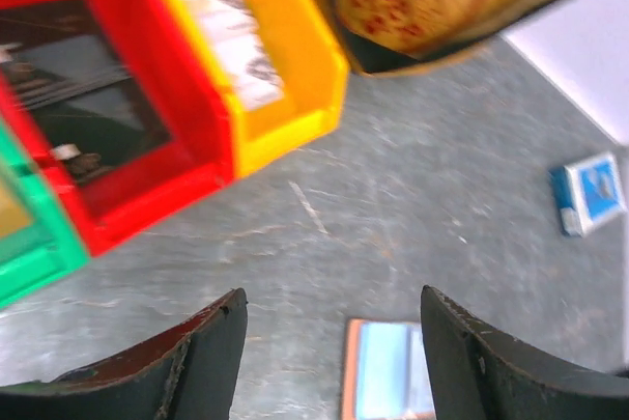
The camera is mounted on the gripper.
**Compute the lateral displacement of the yellow bin near x=307, y=55 from the center of the fingertips. Tell me briefly.**
It's 24 millimeters to the left.

**tcp to the yellow bin near x=307, y=55 along the approach axis, how far
Tell me briefly.**
About 276 millimeters along the axis.

